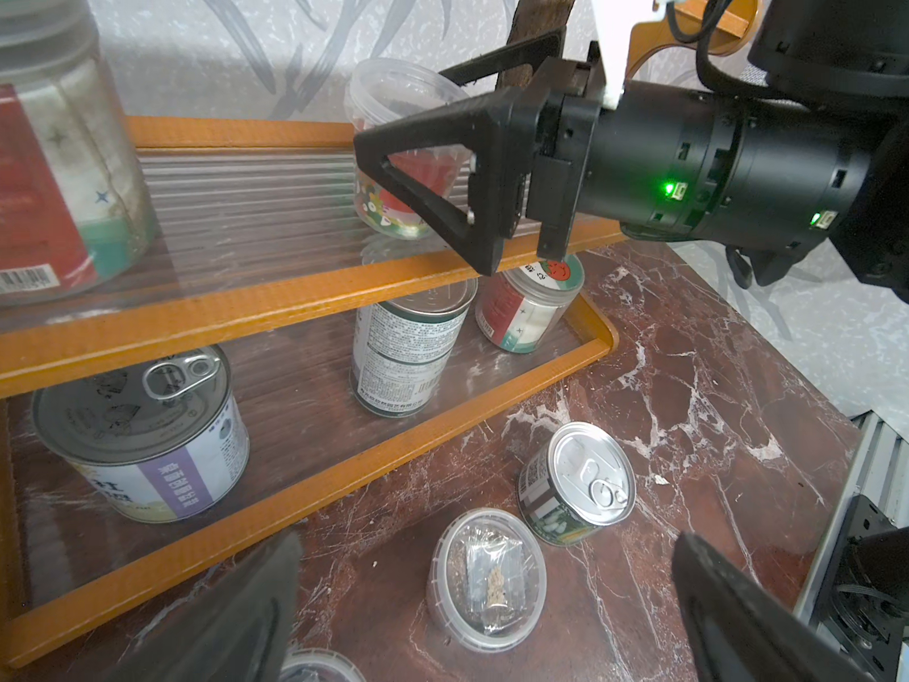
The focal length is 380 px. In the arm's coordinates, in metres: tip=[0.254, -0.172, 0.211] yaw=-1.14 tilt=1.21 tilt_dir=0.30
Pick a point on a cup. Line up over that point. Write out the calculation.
Cup: at (391, 88)
Where the gripper would land: (376, 642)
Gap right in the picture ≈ -0.056 m (measured parallel to the ground, though from here the point appears right of the landing spot)
Gap up in the picture ≈ 0.194 m
Picture right, in the arm's axes = (cos(yaw), sin(yaw)) = (cos(-1.14), sin(-1.14)) = (0.418, -0.909)
Picture up, in the arm's axes = (-sin(yaw), cos(yaw)) = (0.909, 0.418)
Move = gap right × picture right + gap up × picture up = -0.056 × (0.418, -0.909) + 0.194 × (0.909, 0.418) = (0.153, 0.132) m
Goal = tip + move = (0.254, -0.172) + (0.153, 0.132) = (0.407, -0.040) m
Length of the move = √(0.153² + 0.132²) = 0.202 m
Lined up before the move (within 0.02 m)? 0.202 ≥ 0.02, so no
